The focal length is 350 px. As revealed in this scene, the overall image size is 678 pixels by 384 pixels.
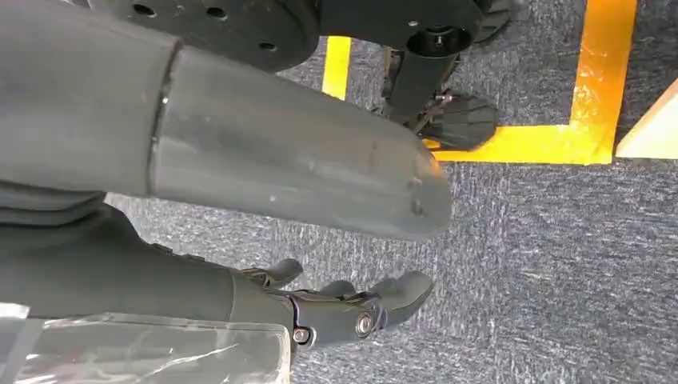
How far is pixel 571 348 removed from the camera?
1.740ft

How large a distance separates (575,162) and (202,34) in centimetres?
57.3

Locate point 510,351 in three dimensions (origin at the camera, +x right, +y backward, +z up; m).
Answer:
(0.283, -0.569, -0.260)

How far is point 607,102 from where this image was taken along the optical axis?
0.522 meters

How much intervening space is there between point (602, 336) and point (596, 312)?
35mm

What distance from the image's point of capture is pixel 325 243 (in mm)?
751

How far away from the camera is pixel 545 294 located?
0.550m

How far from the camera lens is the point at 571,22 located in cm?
54.9

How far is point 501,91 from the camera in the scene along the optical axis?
23.37 inches

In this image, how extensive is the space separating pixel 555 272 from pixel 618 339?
120 mm

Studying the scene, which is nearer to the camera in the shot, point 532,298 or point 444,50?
point 444,50

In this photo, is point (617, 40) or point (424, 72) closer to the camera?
point (424, 72)

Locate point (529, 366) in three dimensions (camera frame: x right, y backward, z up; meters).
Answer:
(0.308, -0.554, -0.279)

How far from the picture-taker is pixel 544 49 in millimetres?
565

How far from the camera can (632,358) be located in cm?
49.5

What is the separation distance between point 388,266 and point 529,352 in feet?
0.891

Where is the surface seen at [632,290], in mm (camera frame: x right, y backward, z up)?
(427, -500, -141)

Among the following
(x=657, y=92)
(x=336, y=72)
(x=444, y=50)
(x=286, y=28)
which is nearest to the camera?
(x=286, y=28)

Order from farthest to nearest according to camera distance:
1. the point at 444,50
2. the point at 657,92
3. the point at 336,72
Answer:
the point at 336,72, the point at 657,92, the point at 444,50

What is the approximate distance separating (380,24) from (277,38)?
0.104 m

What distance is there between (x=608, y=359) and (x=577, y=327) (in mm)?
55

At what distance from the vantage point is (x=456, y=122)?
611mm

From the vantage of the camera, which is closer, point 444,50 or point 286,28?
point 286,28
